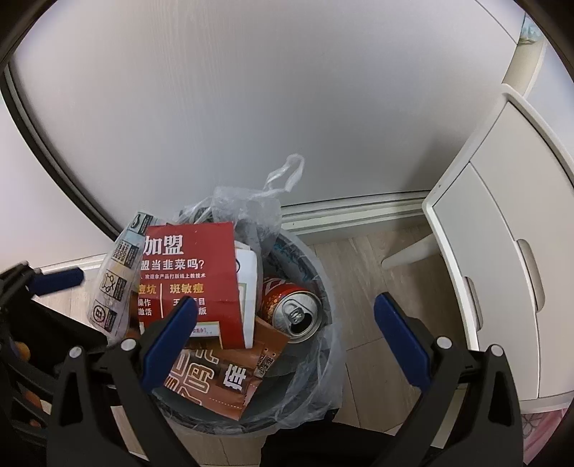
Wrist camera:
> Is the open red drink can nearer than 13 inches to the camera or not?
Yes.
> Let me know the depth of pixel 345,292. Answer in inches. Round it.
Close to 24 inches.
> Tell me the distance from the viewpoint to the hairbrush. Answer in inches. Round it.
I can't tell, because I don't see any hairbrush.
